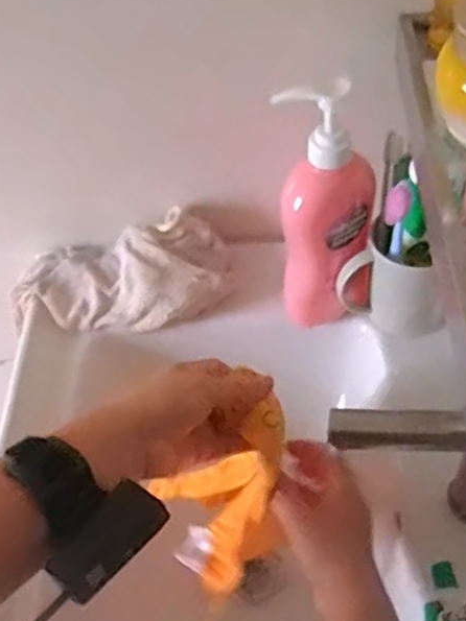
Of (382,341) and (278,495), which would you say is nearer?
(278,495)

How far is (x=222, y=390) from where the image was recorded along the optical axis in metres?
0.48

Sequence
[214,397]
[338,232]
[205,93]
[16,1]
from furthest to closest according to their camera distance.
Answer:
[205,93], [16,1], [338,232], [214,397]

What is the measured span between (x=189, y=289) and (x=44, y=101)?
429 millimetres

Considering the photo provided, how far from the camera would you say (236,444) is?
52.5cm

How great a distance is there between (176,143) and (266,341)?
0.45 meters

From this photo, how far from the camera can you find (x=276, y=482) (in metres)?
0.51

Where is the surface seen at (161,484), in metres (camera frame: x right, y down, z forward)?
(-0.061, 0.150, 0.594)

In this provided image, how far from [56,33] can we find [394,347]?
0.59m

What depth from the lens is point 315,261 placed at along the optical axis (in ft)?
2.14

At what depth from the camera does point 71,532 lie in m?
0.40

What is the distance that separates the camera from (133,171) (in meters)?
1.06

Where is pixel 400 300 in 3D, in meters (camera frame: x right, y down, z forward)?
(0.161, -0.009, 0.669)

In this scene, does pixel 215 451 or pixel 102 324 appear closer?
pixel 215 451

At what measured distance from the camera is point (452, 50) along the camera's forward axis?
0.45 meters

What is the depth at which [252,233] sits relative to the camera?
75.4cm

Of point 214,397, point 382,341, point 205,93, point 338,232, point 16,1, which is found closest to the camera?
point 214,397

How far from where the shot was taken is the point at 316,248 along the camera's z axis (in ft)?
2.11

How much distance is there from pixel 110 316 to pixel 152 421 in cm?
28.9

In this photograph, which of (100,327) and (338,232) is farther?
(100,327)

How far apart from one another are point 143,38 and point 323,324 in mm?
488

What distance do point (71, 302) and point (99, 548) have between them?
1.215 feet

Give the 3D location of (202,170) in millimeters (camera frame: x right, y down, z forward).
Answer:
(-42, -200, 1060)
